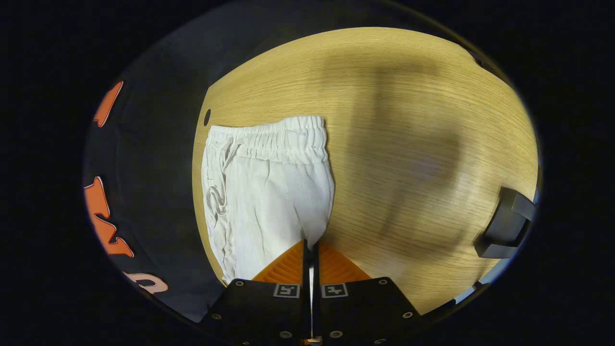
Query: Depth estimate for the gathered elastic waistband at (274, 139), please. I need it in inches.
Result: 6.0
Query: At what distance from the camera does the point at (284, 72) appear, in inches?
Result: 6.0
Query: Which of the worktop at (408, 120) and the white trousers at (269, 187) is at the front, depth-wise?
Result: worktop
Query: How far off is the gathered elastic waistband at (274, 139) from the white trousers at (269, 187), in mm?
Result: 56
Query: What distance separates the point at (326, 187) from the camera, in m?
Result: 0.125
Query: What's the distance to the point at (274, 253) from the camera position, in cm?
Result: 15.3
